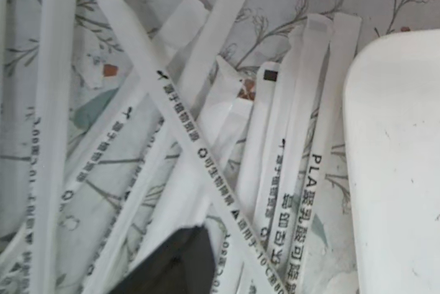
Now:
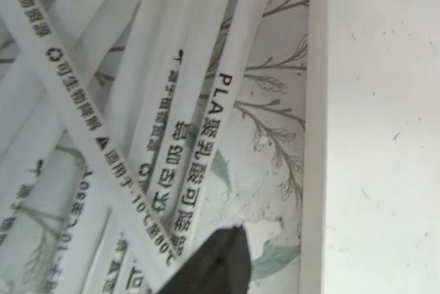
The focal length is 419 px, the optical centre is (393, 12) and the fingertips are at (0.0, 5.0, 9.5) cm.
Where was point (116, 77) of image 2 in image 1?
[242, 162]
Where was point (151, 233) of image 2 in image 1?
[271, 281]
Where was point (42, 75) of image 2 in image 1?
[196, 168]
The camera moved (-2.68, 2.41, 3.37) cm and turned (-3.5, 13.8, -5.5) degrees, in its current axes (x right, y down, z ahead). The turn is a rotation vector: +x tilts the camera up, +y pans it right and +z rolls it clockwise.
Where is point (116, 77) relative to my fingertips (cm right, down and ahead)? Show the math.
Same point in image 1: (242, 162)
Lens distortion: small, but non-square pixels can throw off triangulation
Depth by eye ≈ 14.0 cm
Right of the camera ≈ -9.2 cm
Down from the camera ≈ 2.0 cm
Offset = (right, down, depth) - fingertips = (-9.2, 2.0, 14.0) - (0.0, 5.0, 9.5) = (-9.2, -3.0, 4.5) cm
Would the fingertips close on that exact spot? no
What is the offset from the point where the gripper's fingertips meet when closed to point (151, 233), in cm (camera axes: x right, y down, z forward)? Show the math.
Same point in image 1: (271, 281)
Lens distortion: small, but non-square pixels can throw off triangulation
Depth by eye ≈ 14.0 cm
Right of the camera ≈ -8.0 cm
Down from the camera ≈ 6.9 cm
Offset = (right, down, depth) - fingertips = (-8.0, 6.9, 14.0) - (0.0, 5.0, 9.5) = (-8.0, 1.9, 4.5) cm
Would the fingertips close on that exact spot? no
